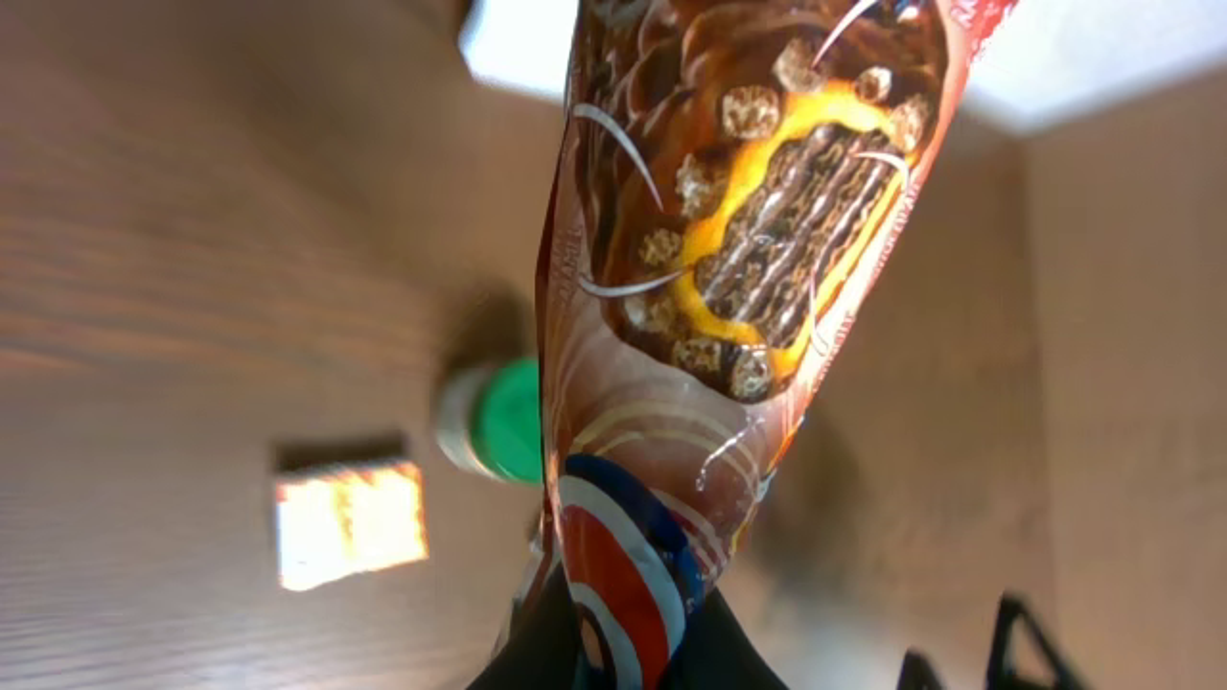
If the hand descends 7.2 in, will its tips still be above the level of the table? yes
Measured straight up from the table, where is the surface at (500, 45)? Its height is 1.7 in.
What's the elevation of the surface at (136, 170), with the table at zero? It's 0.0 in up.
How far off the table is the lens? The camera is at 15.1 in.
